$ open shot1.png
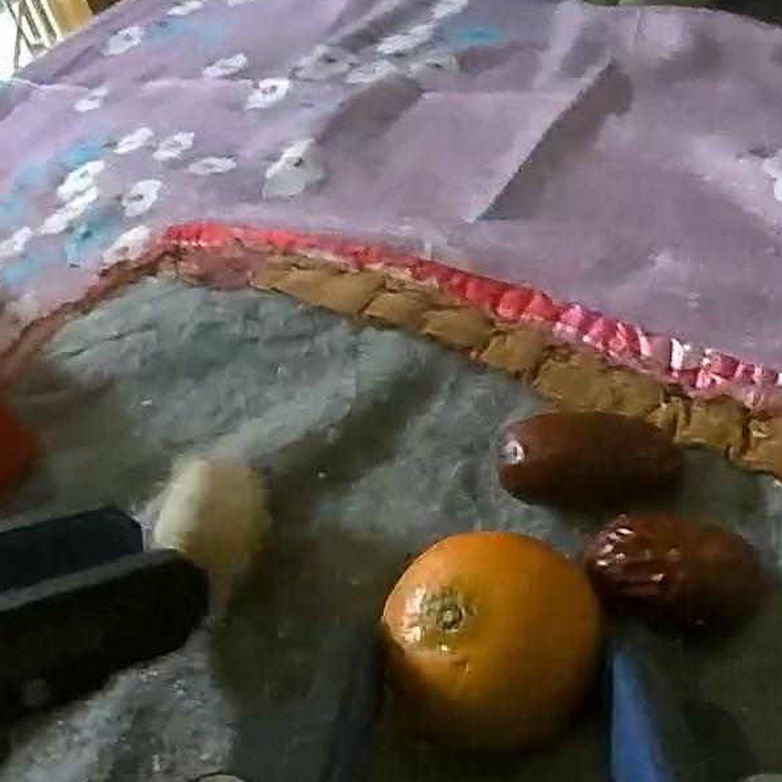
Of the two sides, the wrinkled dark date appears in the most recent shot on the right.
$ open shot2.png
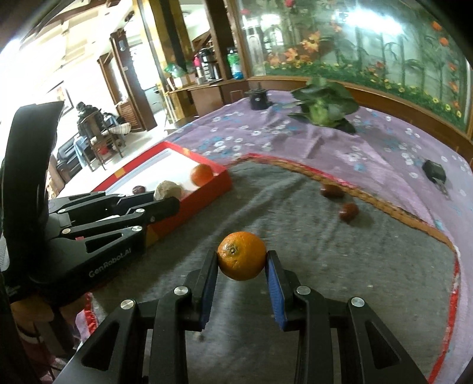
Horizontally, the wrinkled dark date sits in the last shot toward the right.
